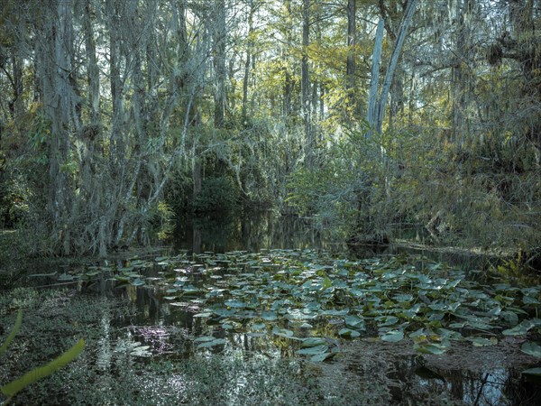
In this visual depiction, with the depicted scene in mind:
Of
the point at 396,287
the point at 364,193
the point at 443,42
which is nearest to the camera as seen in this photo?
the point at 396,287

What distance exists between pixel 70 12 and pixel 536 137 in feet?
21.6

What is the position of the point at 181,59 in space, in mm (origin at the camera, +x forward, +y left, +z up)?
(8734, 1473, 2384)

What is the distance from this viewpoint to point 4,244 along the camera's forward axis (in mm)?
8516

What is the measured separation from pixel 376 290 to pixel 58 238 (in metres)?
5.04

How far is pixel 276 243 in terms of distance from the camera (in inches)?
414

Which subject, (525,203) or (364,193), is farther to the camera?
(364,193)

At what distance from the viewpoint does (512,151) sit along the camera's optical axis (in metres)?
5.90

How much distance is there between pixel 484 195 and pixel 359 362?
2.92 m

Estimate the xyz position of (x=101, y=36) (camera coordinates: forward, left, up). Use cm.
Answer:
(808, 259, 255)

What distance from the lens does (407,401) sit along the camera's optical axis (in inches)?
115

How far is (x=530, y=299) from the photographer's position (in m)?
4.61

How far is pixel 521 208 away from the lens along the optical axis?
18.4 feet

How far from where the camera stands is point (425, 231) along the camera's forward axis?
13.4m

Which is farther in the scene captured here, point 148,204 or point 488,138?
point 148,204

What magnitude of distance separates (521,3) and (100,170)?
5.95 m

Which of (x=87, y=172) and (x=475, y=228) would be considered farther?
(x=87, y=172)

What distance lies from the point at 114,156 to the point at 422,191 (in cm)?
464

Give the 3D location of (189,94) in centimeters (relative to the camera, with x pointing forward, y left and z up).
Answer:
(899, 138, 185)

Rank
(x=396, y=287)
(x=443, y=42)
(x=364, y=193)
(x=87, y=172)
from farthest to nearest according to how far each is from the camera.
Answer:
(x=364, y=193), (x=87, y=172), (x=443, y=42), (x=396, y=287)

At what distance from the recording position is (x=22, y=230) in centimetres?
812

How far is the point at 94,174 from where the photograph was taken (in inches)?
309

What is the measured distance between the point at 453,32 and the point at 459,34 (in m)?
0.20
